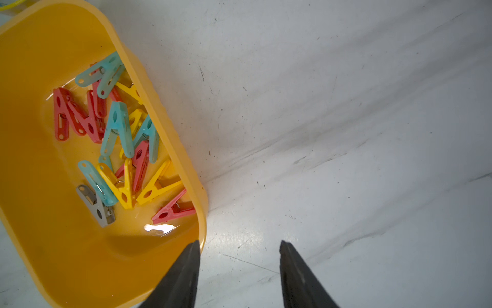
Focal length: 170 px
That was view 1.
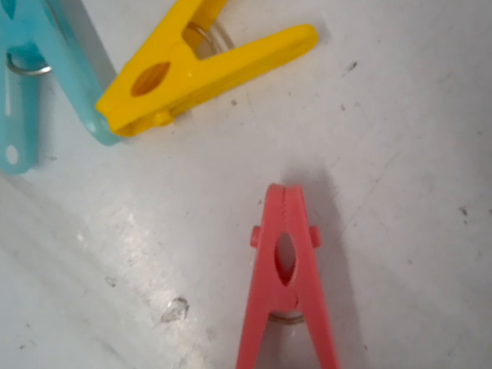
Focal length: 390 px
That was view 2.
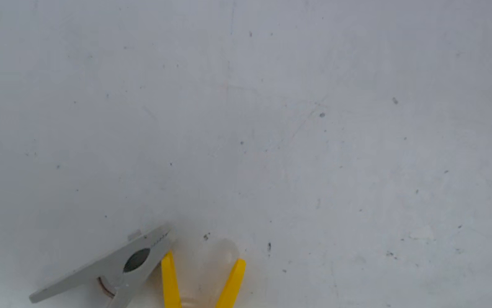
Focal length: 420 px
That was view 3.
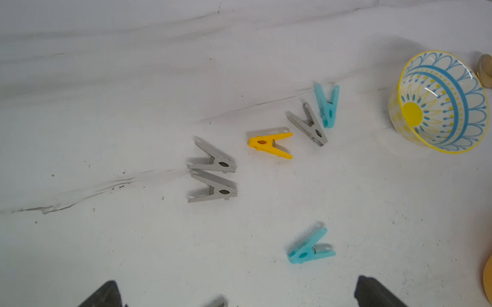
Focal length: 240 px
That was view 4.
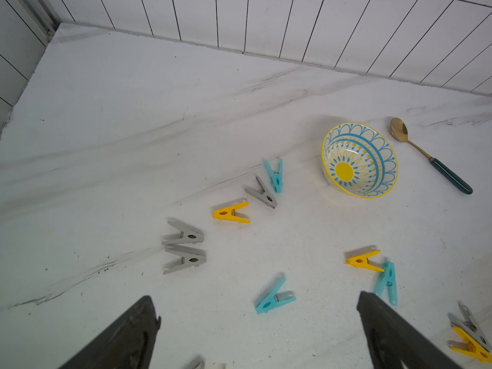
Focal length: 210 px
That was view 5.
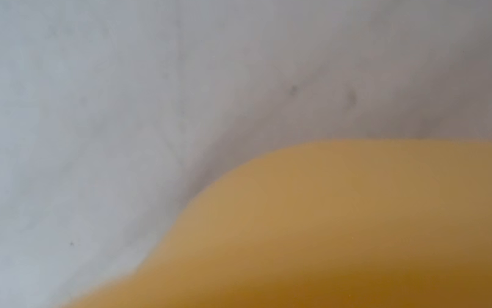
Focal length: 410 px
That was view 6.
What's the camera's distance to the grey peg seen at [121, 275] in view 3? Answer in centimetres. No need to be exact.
14
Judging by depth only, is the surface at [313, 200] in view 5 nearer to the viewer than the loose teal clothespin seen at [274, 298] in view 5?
no
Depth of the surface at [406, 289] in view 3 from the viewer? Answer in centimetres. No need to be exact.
16
